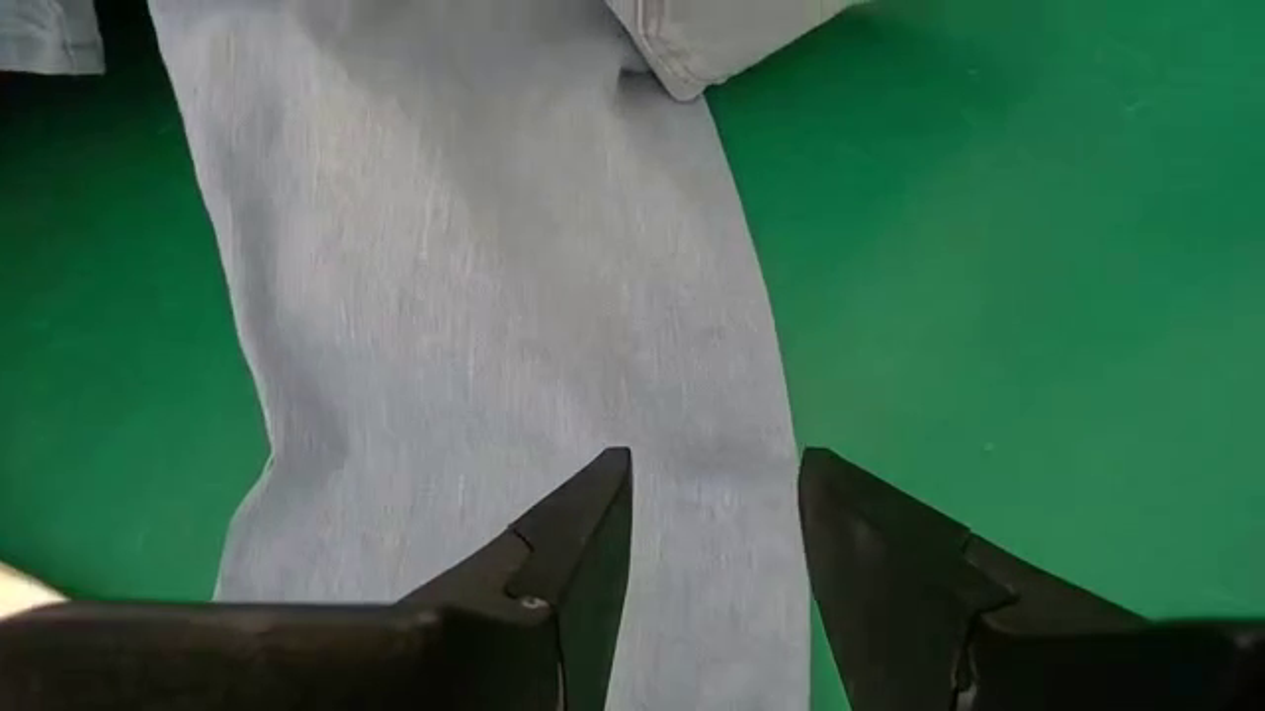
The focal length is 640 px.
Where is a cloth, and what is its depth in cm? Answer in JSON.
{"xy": [477, 210], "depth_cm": 27.3}
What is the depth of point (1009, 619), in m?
0.054
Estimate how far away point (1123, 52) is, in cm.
32.0
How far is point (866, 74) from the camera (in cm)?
31.7
